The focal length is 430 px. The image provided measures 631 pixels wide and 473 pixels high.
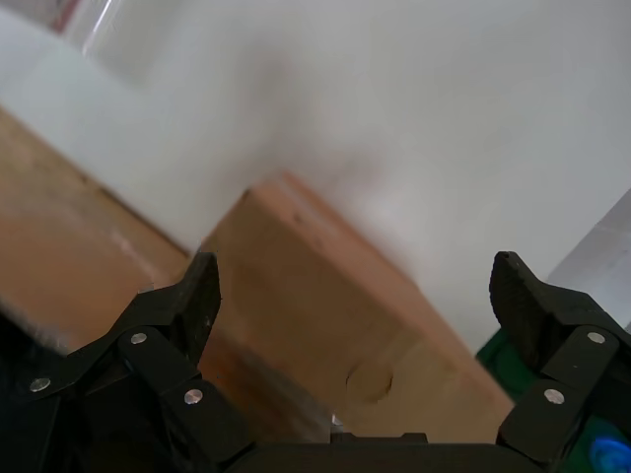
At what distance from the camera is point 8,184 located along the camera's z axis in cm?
31.3

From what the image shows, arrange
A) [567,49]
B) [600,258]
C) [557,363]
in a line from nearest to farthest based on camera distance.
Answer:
[557,363], [567,49], [600,258]

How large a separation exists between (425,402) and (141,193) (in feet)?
0.897

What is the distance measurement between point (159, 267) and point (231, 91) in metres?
0.152

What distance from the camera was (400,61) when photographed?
0.372 m

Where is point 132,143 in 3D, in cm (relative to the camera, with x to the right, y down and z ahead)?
(-14.4, -7.3, 33.9)

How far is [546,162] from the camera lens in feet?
1.338

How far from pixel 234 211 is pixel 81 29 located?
25.0 cm

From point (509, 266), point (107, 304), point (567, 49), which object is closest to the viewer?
point (509, 266)

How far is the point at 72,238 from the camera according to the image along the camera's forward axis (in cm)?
30.5

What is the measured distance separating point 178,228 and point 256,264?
217 millimetres

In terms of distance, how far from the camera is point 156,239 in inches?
14.00

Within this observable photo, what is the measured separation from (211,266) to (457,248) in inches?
12.74

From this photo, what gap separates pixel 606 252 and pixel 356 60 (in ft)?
2.297

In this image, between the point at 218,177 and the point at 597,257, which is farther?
the point at 597,257

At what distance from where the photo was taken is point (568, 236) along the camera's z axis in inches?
16.65

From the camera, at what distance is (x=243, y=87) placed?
0.349 m

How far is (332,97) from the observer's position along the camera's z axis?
37.0 cm

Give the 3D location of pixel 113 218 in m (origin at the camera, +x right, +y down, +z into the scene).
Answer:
(-0.160, -0.014, 0.342)

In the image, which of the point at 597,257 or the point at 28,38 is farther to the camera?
the point at 597,257

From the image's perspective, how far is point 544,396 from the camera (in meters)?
0.084

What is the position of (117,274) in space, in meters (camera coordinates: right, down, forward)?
(-0.137, 0.026, 0.297)

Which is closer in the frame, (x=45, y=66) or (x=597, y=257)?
(x=45, y=66)
